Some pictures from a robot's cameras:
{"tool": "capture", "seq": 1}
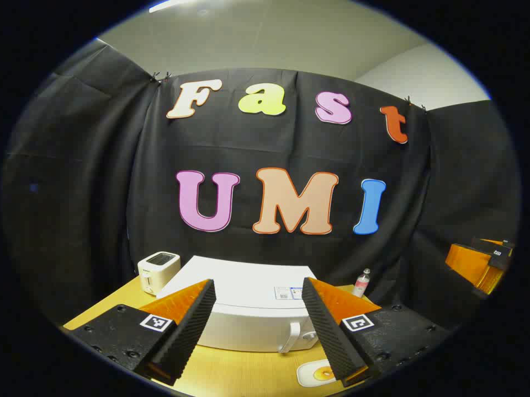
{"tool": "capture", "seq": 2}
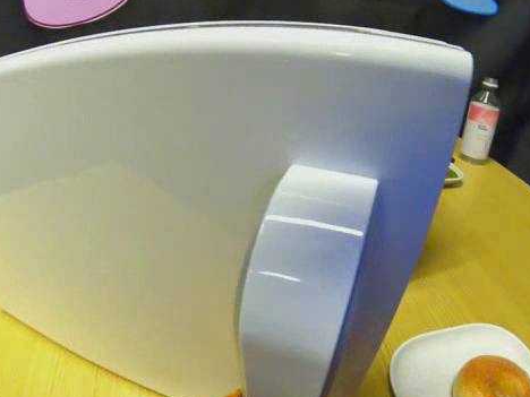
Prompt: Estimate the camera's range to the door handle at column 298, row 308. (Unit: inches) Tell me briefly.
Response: I'd say 2.5 inches.

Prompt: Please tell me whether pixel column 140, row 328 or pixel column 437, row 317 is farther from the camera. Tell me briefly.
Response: It would be pixel column 437, row 317.

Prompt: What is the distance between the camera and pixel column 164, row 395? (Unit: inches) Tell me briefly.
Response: 8.2 inches or so.

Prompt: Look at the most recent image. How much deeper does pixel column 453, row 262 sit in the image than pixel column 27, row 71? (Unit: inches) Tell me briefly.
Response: Estimated 10.3 inches.

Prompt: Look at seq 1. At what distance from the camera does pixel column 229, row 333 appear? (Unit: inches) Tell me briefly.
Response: Maybe 10.2 inches.

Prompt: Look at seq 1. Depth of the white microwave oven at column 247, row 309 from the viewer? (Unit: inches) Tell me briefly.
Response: About 10.9 inches.

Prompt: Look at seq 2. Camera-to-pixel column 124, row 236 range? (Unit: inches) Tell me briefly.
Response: The camera is 4.7 inches from pixel column 124, row 236.

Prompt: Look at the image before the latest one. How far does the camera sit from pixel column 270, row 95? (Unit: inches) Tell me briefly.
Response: It's 28.0 inches away.

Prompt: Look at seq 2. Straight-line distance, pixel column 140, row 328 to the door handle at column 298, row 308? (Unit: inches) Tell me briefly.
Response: Best guess: 4.8 inches.

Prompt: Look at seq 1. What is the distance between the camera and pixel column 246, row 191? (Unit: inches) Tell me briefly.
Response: It's roughly 28.0 inches from the lens.

